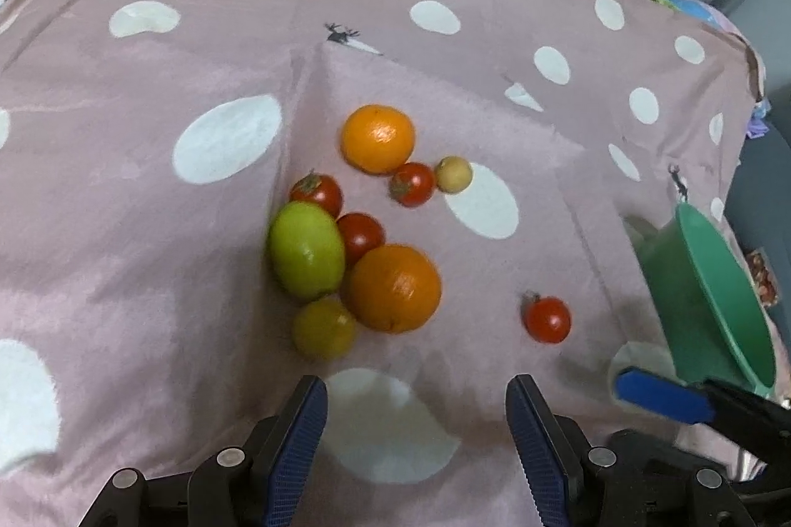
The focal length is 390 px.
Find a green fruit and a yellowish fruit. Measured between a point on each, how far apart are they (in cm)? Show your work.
Green fruit: at (306, 249), depth: about 16.1 cm
Yellowish fruit: at (323, 327), depth: about 15.7 cm
Gap in the image plane: about 3.4 cm
Depth gap = 16.1 - 15.7 = 0.4 cm
Straight-line distance = sqrt(gap in the image plane^2 + depth gap^2) = sqrt(3.4^2 + 0.4^2) = 3.4 cm
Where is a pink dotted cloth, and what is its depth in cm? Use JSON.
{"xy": [110, 205], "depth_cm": 14.8}
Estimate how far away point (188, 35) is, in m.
0.225
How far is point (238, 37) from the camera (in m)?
0.250
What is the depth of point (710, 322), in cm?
22.7
